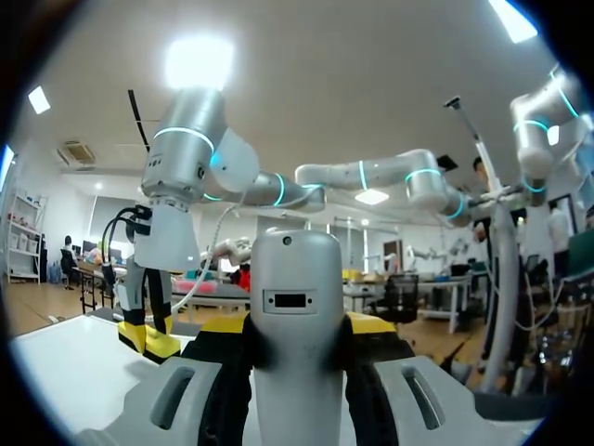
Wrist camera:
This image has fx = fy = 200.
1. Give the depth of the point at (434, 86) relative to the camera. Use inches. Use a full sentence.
The estimated depth of the point at (434, 86) from the camera is 50.4 in.
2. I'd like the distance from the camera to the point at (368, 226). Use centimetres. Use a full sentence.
The point at (368, 226) has a depth from the camera of 516.1 cm.
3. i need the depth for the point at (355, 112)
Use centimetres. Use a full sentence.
The depth of the point at (355, 112) is 194.4 cm.
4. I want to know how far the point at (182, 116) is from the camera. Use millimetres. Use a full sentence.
The point at (182, 116) lies at roughly 196 mm from the camera.
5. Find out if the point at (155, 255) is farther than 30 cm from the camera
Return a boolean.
false
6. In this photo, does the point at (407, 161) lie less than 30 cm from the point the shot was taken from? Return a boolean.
false
